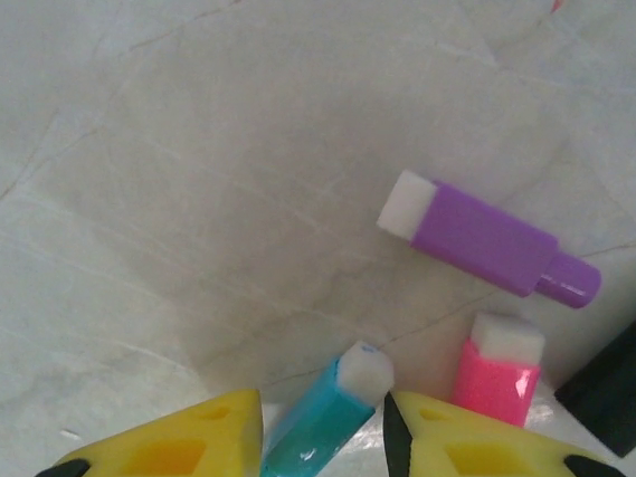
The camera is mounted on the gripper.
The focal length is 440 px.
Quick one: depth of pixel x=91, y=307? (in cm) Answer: 9.8
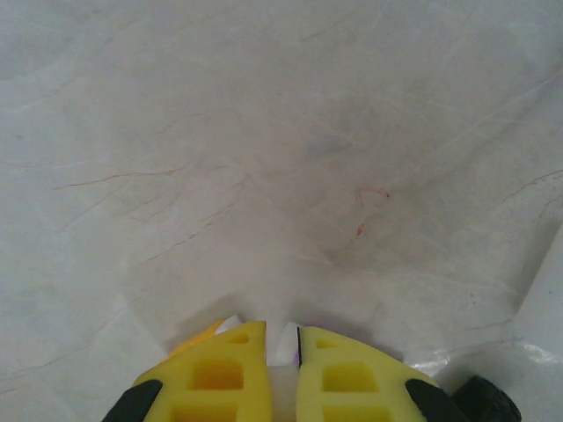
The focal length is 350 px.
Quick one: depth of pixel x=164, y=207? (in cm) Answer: 12.4
